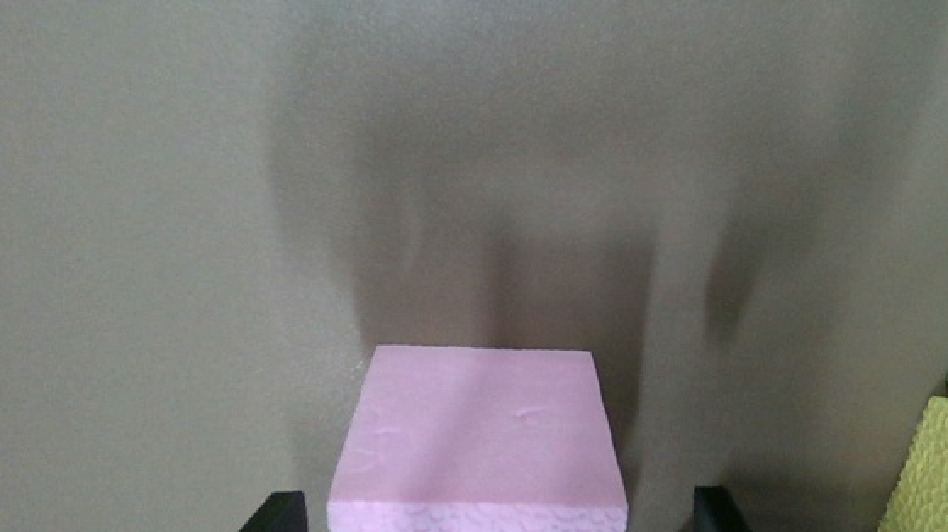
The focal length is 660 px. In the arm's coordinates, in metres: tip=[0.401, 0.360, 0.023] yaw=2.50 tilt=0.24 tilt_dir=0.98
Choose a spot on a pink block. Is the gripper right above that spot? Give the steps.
Pink block: at (477, 504)
Spot straight below the gripper: (502, 498)
Error right in the image ≈ -0.003 m
Error up in the image ≈ 0.025 m
Image right, in the arm's axes = (cos(yaw), sin(yaw)) = (cos(2.50), sin(2.50)) = (-0.801, 0.598)
Image up, in the arm's axes = (-sin(yaw), cos(yaw)) = (-0.598, -0.801)
Move = error right * image right + error up * image up = -0.003 * (-0.801, 0.598) + 0.025 * (-0.598, -0.801) = (-0.013, -0.022) m
New position = tip + move = (0.401, 0.360) + (-0.013, -0.022) = (0.388, 0.338) m
Distance to move = sqrt((-0.013)^2 + (-0.022)^2) = 0.026 m
Lined up (within 0.02 m)? 0.026 >= 0.02, so no
